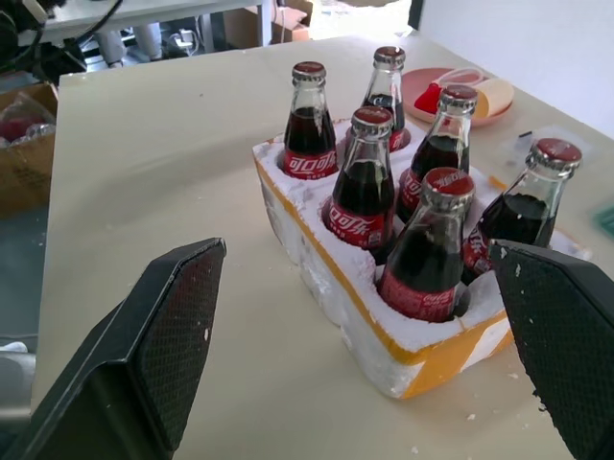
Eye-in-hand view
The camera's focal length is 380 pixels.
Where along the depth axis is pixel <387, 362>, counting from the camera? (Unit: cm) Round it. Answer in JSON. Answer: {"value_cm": 25}
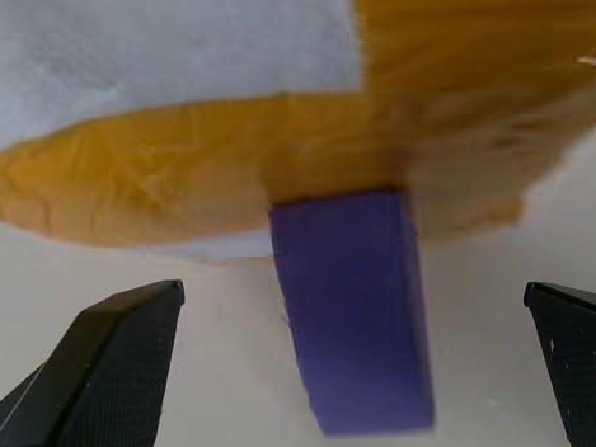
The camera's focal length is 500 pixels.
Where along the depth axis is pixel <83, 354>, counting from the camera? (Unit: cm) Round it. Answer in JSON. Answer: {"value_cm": 7}
